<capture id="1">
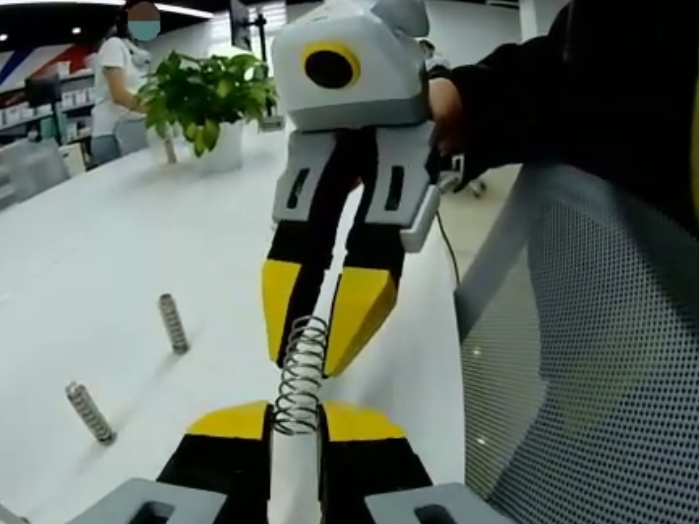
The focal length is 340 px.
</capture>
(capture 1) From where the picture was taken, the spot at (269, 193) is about 25.5 in away.
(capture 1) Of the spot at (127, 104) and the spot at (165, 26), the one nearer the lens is the spot at (127, 104).
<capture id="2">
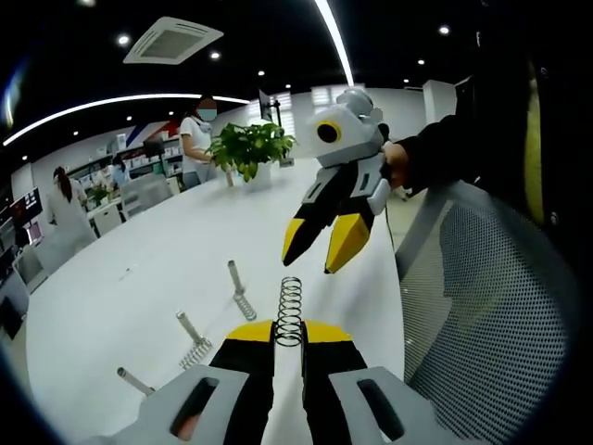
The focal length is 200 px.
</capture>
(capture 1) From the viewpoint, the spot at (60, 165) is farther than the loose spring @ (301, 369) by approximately 60.9 in.
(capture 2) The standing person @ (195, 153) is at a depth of 51.1 in.
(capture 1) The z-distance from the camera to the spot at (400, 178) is 6.2 in.
